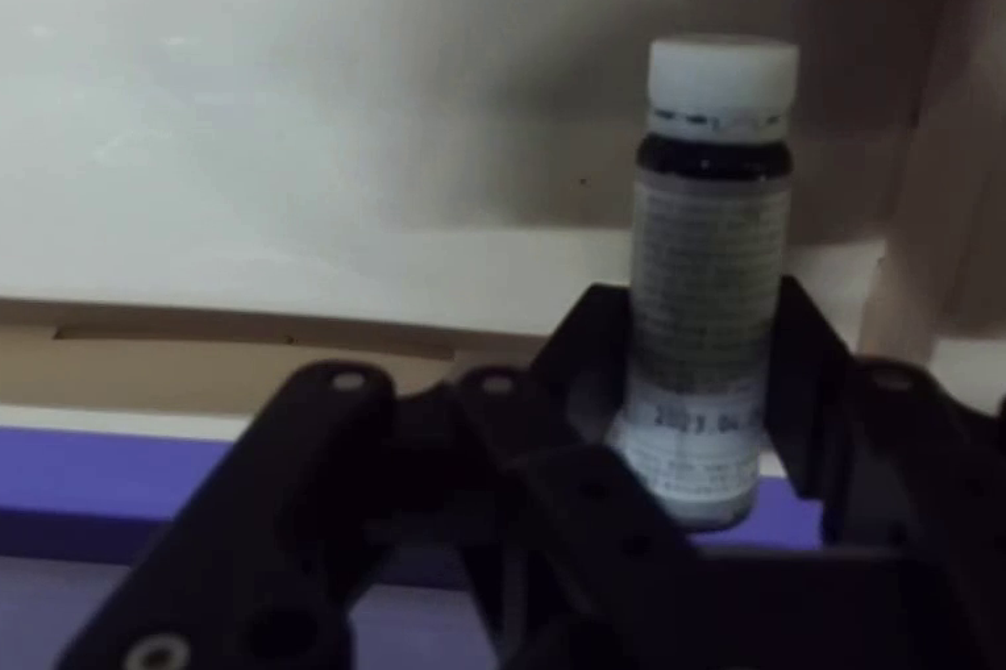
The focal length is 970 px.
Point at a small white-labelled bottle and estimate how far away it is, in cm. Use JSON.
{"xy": [713, 275], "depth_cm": 14.6}
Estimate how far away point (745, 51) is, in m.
0.140
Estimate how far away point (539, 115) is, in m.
0.177
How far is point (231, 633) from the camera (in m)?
0.081
